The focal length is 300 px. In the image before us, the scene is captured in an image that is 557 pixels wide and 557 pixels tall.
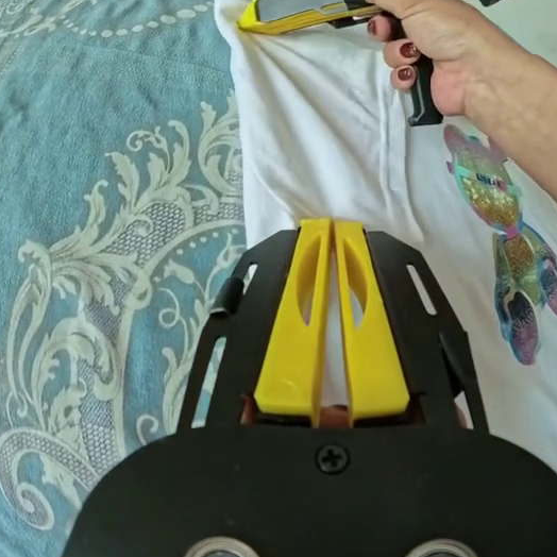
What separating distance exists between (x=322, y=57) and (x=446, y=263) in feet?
0.95

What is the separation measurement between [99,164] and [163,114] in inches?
3.05

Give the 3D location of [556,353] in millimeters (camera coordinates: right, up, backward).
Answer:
(378, -125, -294)

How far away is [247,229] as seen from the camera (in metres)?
0.24

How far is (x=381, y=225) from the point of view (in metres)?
0.27

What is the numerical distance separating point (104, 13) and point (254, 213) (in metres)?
0.35

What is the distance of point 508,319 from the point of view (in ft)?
0.94

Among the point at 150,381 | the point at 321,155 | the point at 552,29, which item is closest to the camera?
the point at 150,381

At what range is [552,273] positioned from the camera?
32.9 centimetres

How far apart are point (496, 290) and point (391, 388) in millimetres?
322

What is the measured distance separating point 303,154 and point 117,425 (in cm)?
27.3

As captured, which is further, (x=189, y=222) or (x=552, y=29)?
(x=552, y=29)

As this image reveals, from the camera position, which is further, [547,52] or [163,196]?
[547,52]

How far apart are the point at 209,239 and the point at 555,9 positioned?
4.367ft

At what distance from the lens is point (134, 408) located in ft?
0.64

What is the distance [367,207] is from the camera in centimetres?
27.1

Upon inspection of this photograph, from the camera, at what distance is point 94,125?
9.08 inches

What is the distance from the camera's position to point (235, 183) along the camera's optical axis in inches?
9.93

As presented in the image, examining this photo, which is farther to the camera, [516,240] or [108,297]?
[516,240]

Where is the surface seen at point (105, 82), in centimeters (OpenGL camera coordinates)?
(-19.0, 18.9, -24.1)

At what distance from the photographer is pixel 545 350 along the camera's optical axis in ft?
0.95

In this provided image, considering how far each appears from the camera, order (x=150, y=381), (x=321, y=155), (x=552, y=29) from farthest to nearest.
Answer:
(x=552, y=29), (x=321, y=155), (x=150, y=381)

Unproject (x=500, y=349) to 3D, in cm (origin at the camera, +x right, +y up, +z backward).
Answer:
(24.3, -9.0, -27.3)
